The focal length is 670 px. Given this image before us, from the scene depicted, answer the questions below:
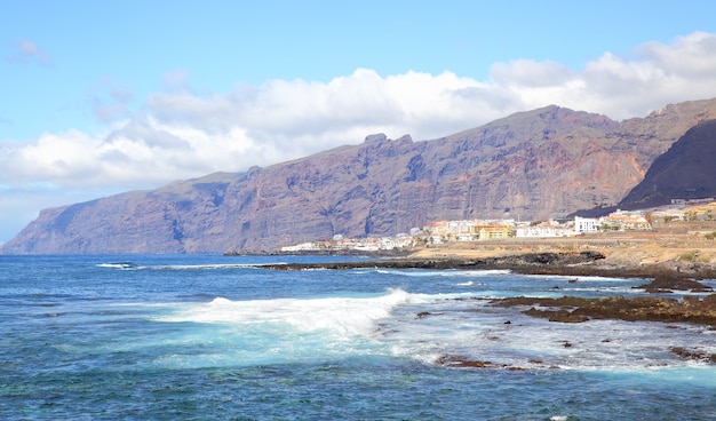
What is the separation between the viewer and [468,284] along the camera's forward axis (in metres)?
71.0

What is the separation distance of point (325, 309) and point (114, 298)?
22653 mm

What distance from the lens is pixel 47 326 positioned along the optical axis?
33.8 metres

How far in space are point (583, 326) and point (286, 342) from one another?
561 inches

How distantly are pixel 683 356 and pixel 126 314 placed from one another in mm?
30346

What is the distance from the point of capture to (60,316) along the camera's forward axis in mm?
39188

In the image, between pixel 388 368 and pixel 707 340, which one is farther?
pixel 707 340

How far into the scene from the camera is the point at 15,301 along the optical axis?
2037 inches

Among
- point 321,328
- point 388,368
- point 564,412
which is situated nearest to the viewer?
point 564,412

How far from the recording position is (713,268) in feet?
242

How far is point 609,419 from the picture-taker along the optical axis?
51.8 ft

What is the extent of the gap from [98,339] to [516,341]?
696 inches

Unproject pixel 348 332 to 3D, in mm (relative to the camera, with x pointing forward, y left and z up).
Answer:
(30875, 447, -5606)

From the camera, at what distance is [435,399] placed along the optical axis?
17.6m

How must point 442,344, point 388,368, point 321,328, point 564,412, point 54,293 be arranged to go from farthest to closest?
point 54,293
point 321,328
point 442,344
point 388,368
point 564,412

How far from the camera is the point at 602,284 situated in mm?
65438

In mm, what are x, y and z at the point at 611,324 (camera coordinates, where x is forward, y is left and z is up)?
(32594, -12309, -5529)

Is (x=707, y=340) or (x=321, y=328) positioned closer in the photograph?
(x=707, y=340)

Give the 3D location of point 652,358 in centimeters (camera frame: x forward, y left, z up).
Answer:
(2308, -1013, -510)

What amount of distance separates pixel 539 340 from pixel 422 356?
6.25 meters

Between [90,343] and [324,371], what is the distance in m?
11.5

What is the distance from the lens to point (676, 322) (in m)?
33.0

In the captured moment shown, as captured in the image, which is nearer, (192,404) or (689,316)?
(192,404)
